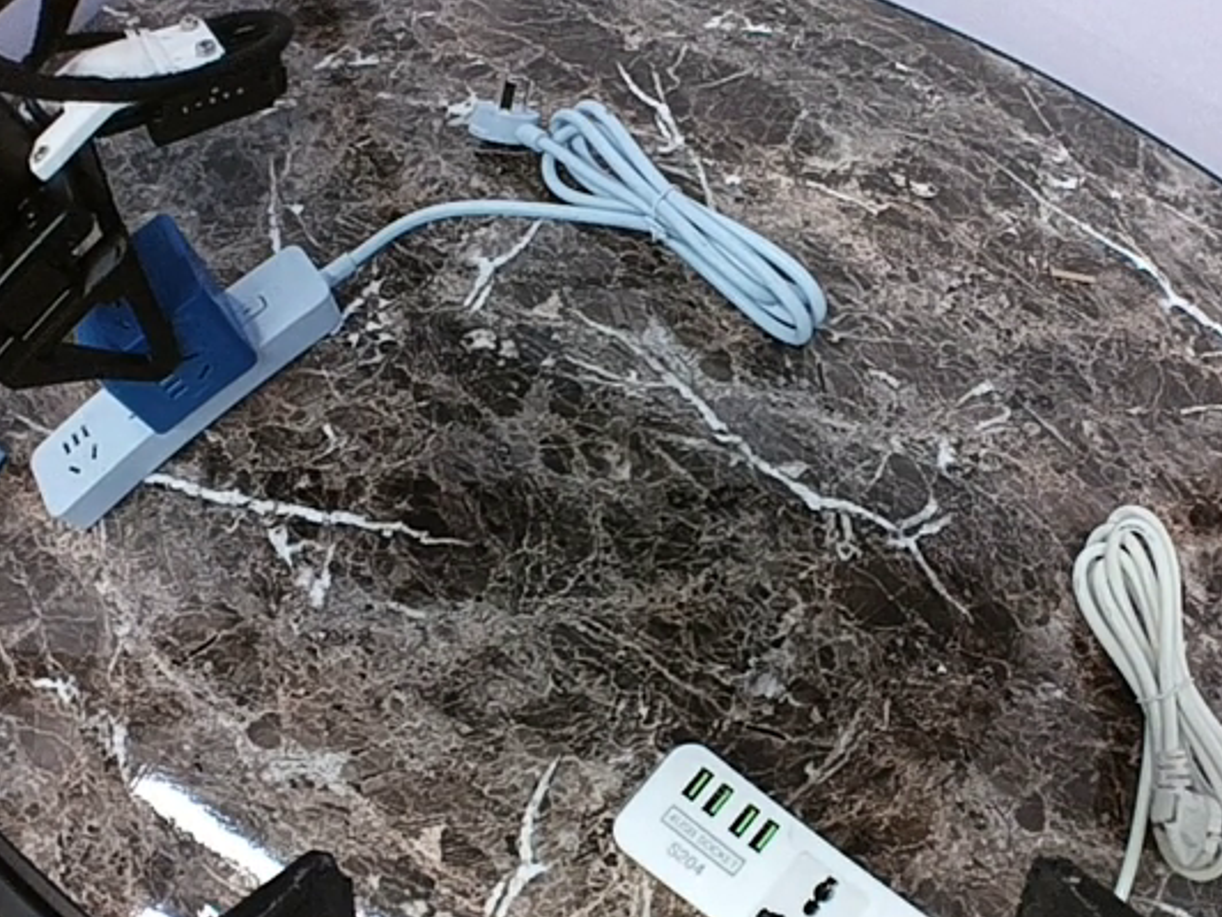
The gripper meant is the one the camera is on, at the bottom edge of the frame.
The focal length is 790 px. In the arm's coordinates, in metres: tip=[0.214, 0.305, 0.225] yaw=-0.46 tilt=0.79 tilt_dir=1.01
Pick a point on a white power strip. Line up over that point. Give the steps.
White power strip: pixel (710, 833)
Going straight down, the gripper lands at: (641, 826)
Error right in the image ≈ 0.026 m
Error up in the image ≈ -0.003 m
Image right, in the arm's axes = (cos(yaw), sin(yaw)) = (cos(-0.46), sin(-0.46)) = (0.896, -0.444)
Image up, in the arm's axes = (-sin(yaw), cos(yaw)) = (0.444, 0.896)
Move = error right * image right + error up * image up = 0.026 * (0.896, -0.444) + (-0.003) * (0.444, 0.896) = (0.022, -0.014) m
Goal = tip + move = (0.214, 0.305) + (0.022, -0.014) = (0.236, 0.291) m
Length of the move = sqrt(0.022^2 + (-0.014)^2) = 0.026 m
Already lined up (within 0.02 m)? 0.026 >= 0.02, so no
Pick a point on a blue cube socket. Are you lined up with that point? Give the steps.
Blue cube socket: pixel (205, 316)
Going straight down, the gripper lands at: (641, 826)
Error right in the image ≈ -0.180 m
Error up in the image ≈ 0.182 m
Image right, in the arm's axes = (cos(yaw), sin(yaw)) = (cos(-0.46), sin(-0.46)) = (0.896, -0.444)
Image up, in the arm's axes = (-sin(yaw), cos(yaw)) = (0.444, 0.896)
Move = error right * image right + error up * image up = -0.180 * (0.896, -0.444) + 0.182 * (0.444, 0.896) = (-0.080, 0.243) m
Goal = tip + move = (0.214, 0.305) + (-0.080, 0.243) = (0.134, 0.548) m
Length of the move = sqrt((-0.080)^2 + 0.243^2) = 0.256 m
Lined up (within 0.02 m)? 0.256 >= 0.02, so no
